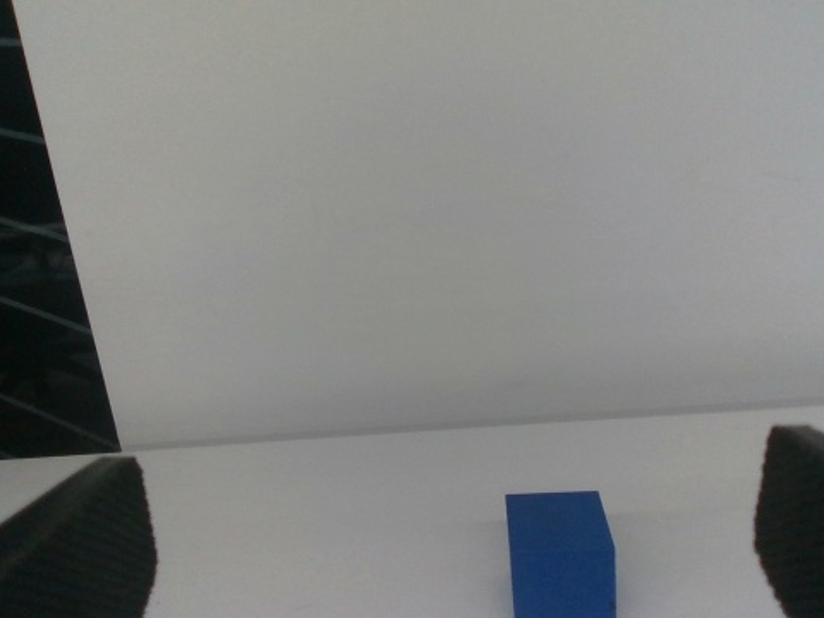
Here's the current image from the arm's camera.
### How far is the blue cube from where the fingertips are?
10.4 inches

